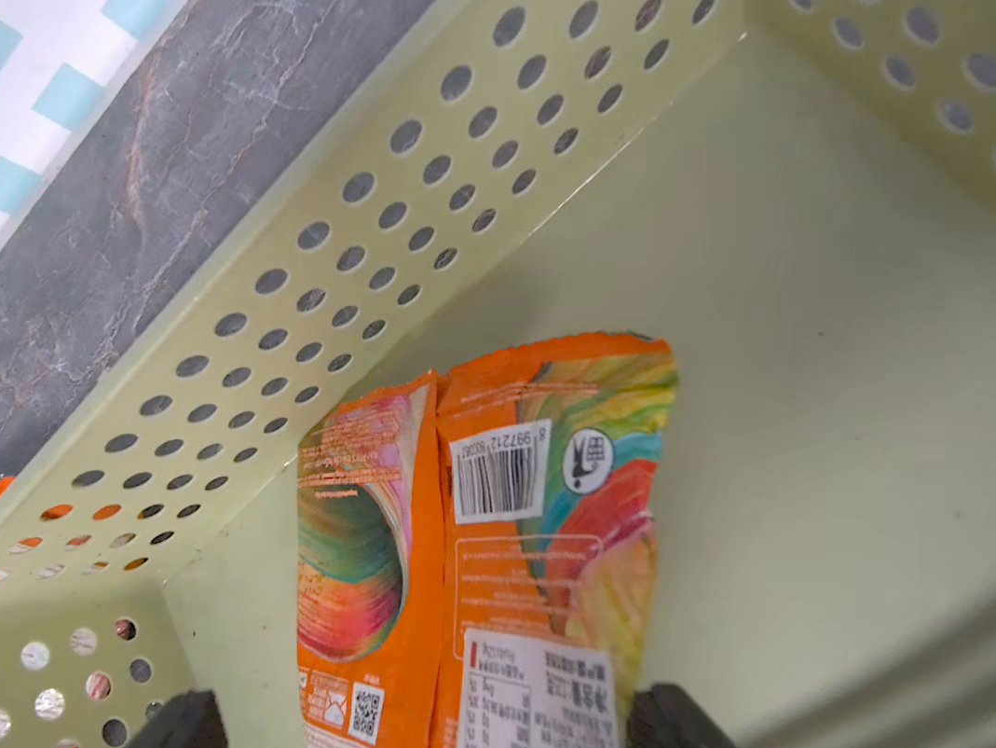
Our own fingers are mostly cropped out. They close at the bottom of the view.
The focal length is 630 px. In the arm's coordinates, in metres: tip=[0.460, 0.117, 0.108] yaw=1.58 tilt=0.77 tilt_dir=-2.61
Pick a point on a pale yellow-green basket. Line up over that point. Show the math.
Pale yellow-green basket: at (739, 120)
Where the gripper would land: (490, 699)
Offset right in the image: about 0.053 m
Offset up in the image: about 0.133 m
Image right, in the arm's axes = (cos(yaw), sin(yaw)) = (cos(1.58), sin(1.58)) = (-0.009, 1.000)
Image up, in the arm's axes = (-sin(yaw), cos(yaw)) = (-1.000, -0.009)
Move = offset right * image right + offset up * image up = 0.053 * (-0.009, 1.000) + 0.133 * (-1.000, -0.009) = (-0.133, 0.052) m
Target = tip + move = (0.460, 0.117) + (-0.133, 0.052) = (0.327, 0.169) m
Length of the move = sqrt((-0.133)^2 + 0.052^2) = 0.143 m
Already lined up (within 0.02 m)? 0.143 >= 0.02, so no
